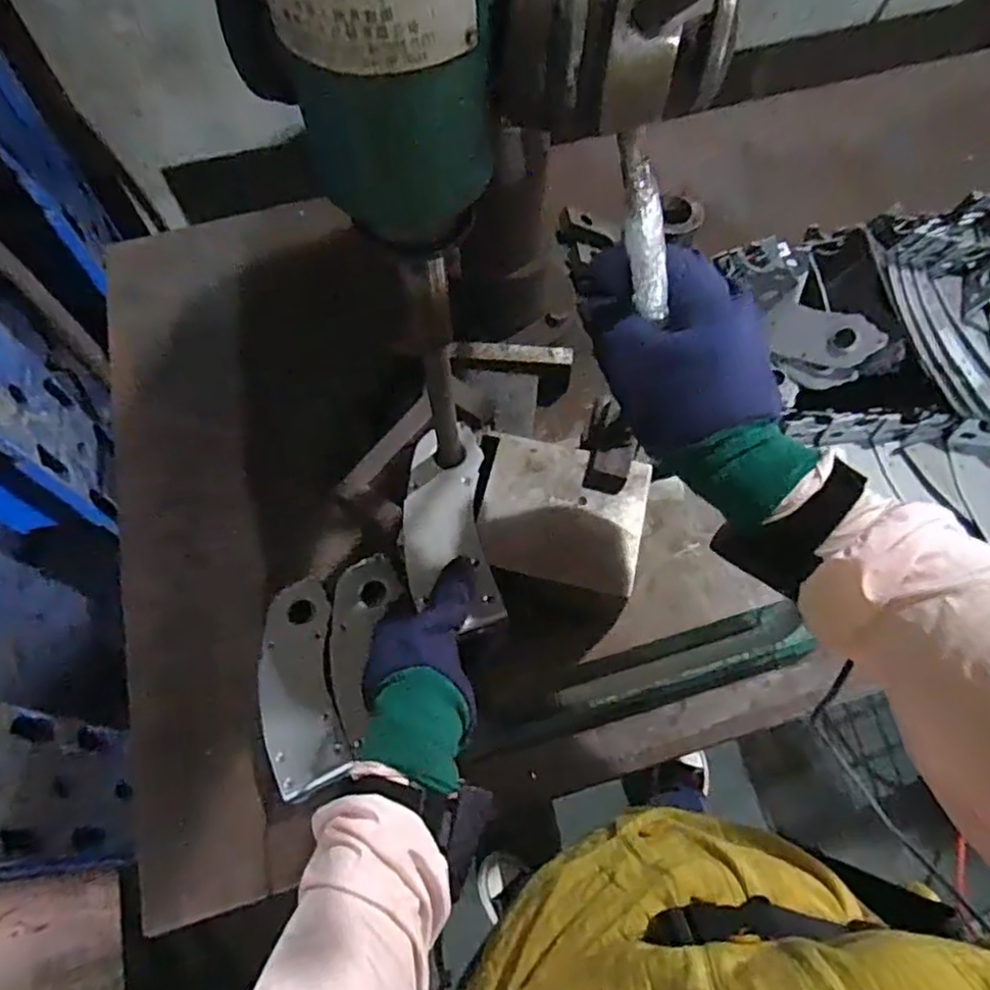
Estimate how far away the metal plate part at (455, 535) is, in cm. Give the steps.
Edge pixels: (433, 429), (462, 634)
Physical span ~ 16.0 cm
Span in pixels = sqrt((462 - 433)**2 + (634 - 429)**2) = 207 px
Focal length ~ 660 px
Distance from the camera = focal length * physical span / span in pixels = 660 * 16.0 / 207 = 51.0 cm
